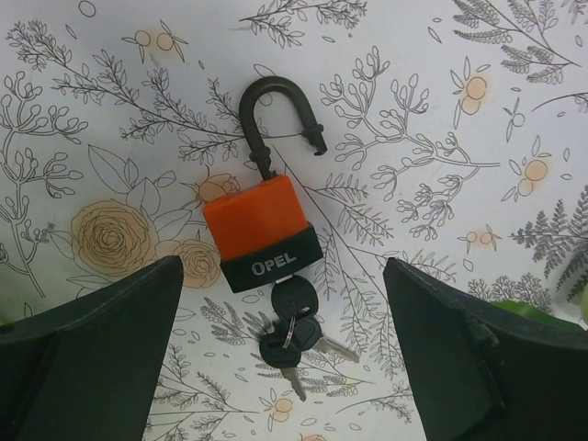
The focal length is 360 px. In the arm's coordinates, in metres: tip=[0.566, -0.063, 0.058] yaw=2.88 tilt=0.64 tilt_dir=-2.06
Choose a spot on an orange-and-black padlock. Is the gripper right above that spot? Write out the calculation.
Orange-and-black padlock: pixel (263, 235)
Where the gripper would land: (279, 258)
Gap right in the picture ~ -0.007 m
Gap up in the picture ~ 0.010 m
Picture right, in the arm's axes = (cos(yaw), sin(yaw)) = (cos(2.88), sin(2.88)) = (-0.966, 0.259)
Picture up, in the arm's axes = (-sin(yaw), cos(yaw)) = (-0.259, -0.966)
Move = gap right * picture right + gap up * picture up = -0.007 * (-0.966, 0.259) + 0.010 * (-0.259, -0.966) = (0.004, -0.011) m
Target = tip + move = (0.566, -0.063) + (0.004, -0.011) = (0.570, -0.074) m
Length of the move = sqrt(0.004**2 + (-0.011)**2) = 0.012 m
Lined up (within 0.02 m)? 0.012 < 0.02, so yes
